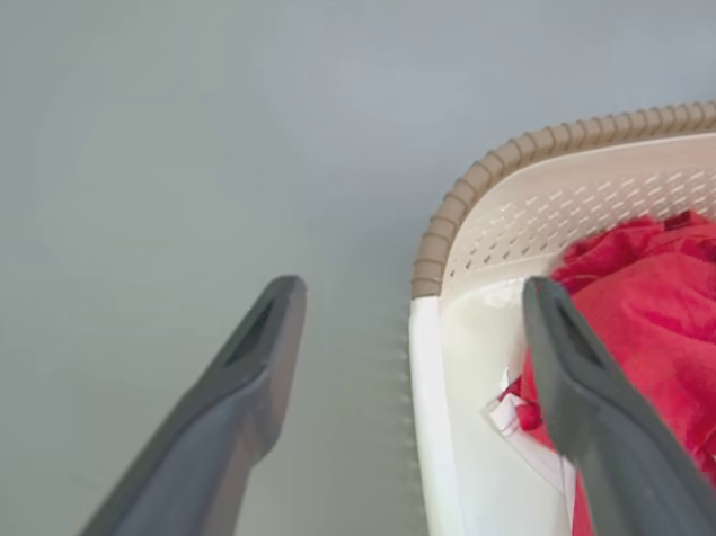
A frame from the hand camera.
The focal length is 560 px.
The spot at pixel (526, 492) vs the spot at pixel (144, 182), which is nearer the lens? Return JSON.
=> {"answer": "spot at pixel (526, 492)"}
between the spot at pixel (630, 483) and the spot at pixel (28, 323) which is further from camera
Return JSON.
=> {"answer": "spot at pixel (28, 323)"}
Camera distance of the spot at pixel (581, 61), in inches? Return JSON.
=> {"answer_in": 14.6}
